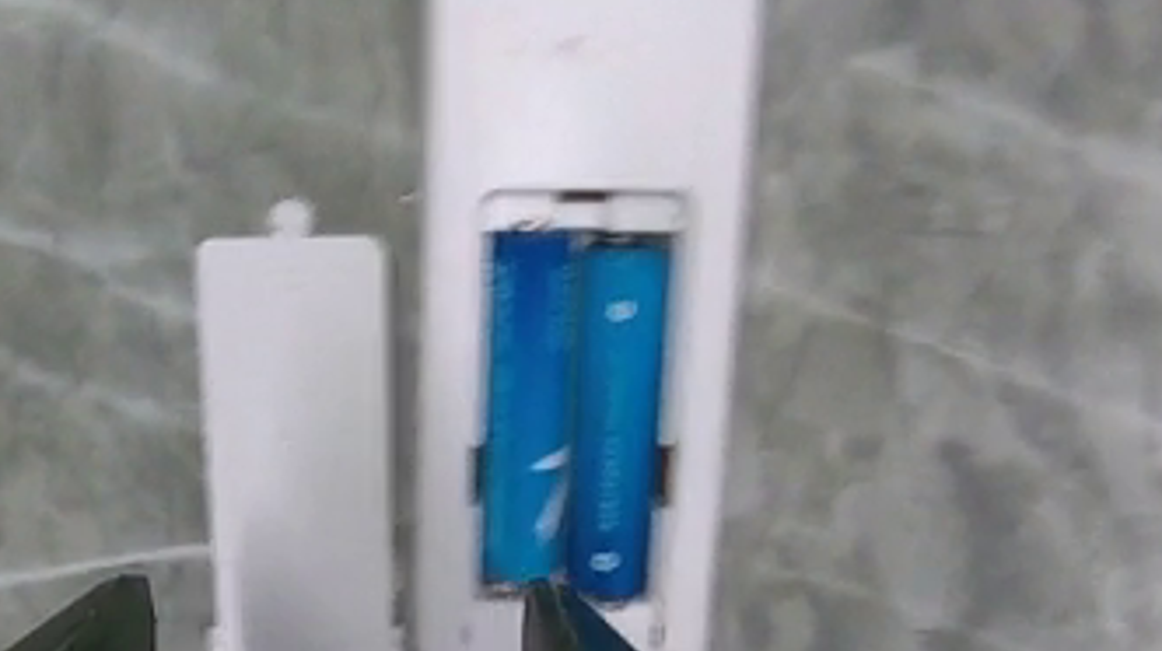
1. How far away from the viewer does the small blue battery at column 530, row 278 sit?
0.156 m
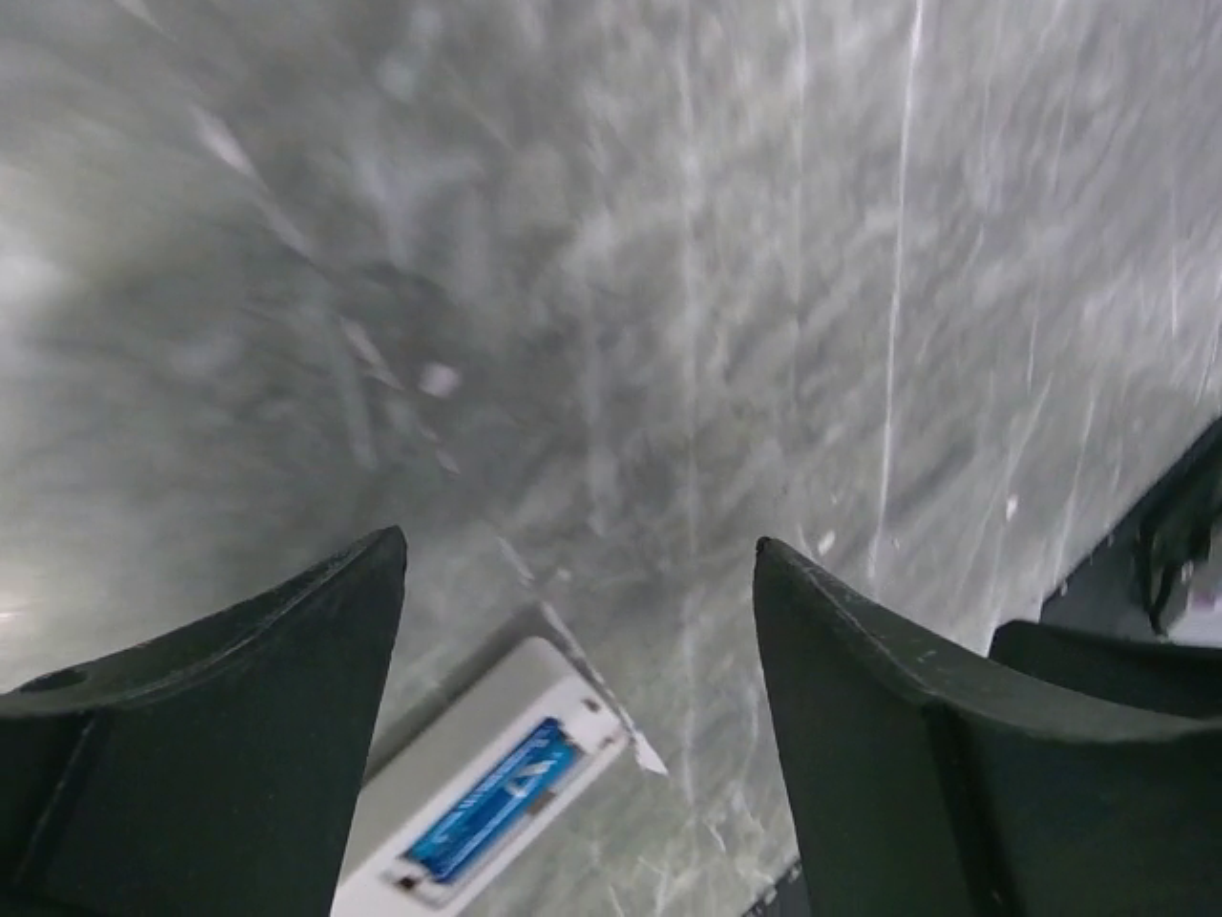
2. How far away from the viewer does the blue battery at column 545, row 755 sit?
0.180 m
